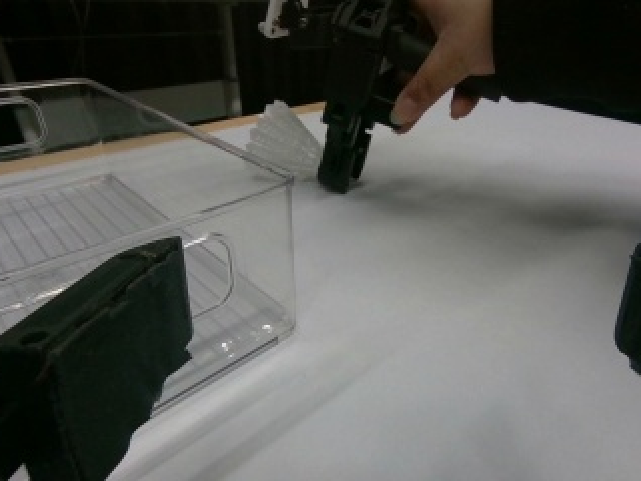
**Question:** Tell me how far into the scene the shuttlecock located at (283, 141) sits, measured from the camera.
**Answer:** That's 35.8 cm.

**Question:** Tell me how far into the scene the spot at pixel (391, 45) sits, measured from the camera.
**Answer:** That's 28.7 cm.

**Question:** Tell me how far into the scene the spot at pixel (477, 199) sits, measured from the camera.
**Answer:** That's 34.3 cm.

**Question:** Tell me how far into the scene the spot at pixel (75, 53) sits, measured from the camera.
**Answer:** That's 153.9 cm.

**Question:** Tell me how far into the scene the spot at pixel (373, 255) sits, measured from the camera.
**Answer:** That's 27.3 cm.

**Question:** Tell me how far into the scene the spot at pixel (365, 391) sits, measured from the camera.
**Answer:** That's 18.2 cm.

